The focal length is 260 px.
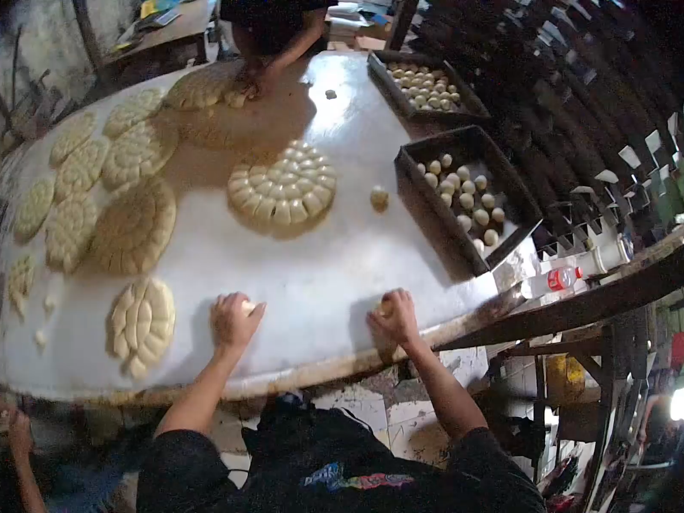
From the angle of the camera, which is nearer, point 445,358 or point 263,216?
point 263,216

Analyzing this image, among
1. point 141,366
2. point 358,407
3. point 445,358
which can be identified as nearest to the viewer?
point 141,366

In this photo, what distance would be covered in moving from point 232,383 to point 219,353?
8.4 centimetres

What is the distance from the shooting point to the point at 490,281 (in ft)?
2.209

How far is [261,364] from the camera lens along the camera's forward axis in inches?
18.79

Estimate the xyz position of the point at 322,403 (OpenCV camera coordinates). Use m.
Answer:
(-0.091, 0.783, 1.244)

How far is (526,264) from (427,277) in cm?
42.5

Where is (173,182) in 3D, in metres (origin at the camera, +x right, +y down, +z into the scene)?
(-0.427, -0.194, 0.553)

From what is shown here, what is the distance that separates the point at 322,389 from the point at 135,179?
1.293m

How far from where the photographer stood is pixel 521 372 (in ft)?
4.895

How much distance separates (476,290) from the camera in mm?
630

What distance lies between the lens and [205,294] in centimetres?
51.3

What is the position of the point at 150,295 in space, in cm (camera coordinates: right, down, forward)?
(-40.7, 8.3, 44.8)

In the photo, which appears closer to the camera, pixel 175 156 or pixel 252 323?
pixel 252 323

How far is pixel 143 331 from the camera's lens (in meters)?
0.420

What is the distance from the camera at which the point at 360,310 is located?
557 millimetres

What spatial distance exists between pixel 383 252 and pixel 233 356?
399 mm

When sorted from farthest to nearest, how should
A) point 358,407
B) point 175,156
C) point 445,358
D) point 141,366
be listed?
point 445,358 → point 358,407 → point 175,156 → point 141,366

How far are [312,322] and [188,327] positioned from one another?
26.9cm

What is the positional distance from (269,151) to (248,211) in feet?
0.598

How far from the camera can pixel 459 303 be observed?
24.40 inches

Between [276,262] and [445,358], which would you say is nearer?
[276,262]

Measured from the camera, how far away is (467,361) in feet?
4.837
